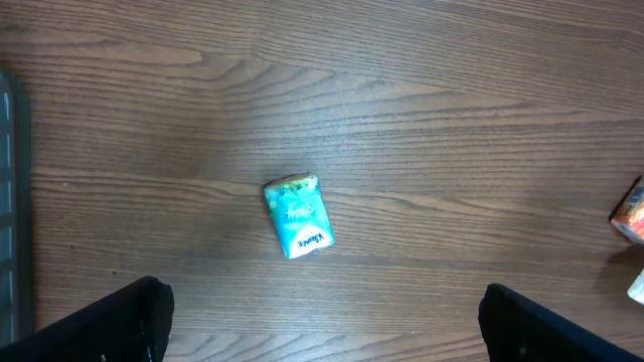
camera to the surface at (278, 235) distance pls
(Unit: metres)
0.340 metres
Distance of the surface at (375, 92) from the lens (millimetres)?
344 millimetres
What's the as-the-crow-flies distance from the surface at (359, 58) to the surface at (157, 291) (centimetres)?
30.4 centimetres
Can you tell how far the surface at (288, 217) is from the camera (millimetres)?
312 millimetres
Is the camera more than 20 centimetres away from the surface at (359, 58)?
yes
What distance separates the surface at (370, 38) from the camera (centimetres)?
33.8 centimetres
